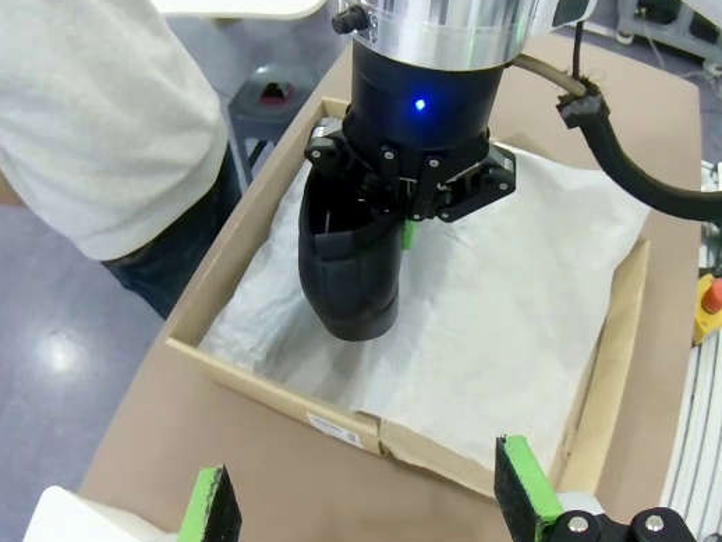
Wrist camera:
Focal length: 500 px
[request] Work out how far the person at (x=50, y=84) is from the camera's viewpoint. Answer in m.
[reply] 0.444 meters
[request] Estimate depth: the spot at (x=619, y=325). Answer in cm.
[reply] 46.9 centimeters
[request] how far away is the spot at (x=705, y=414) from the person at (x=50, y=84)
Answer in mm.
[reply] 804 millimeters
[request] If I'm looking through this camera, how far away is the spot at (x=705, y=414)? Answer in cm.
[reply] 45.9 centimeters
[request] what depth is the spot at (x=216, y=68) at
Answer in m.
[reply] 2.268 meters
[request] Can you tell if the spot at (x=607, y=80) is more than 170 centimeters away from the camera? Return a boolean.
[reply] false
